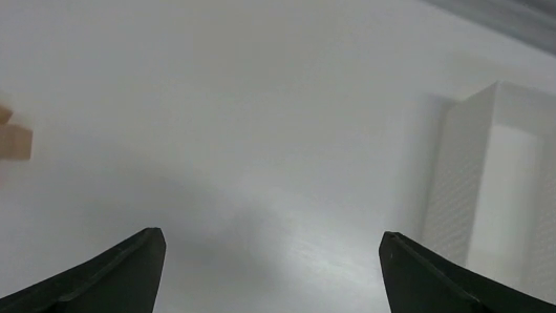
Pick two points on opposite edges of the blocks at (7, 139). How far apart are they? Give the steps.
Physical span ≈ 3.3 cm
Edge pixels: (7, 124), (7, 159)
Apparent span = 159 - 124 = 35 px
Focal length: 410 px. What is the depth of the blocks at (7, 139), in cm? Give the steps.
Distance from the camera = focal length * physical span / apparent span = 410 * 3.3 / 35 = 38.7 cm
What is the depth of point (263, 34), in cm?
44.4
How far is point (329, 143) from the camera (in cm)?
43.6
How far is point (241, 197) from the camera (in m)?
0.423
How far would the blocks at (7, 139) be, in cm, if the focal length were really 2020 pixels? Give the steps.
Distance from the camera = focal length * physical span / apparent span = 2020 * 3.3 / 35 = 190.5 cm
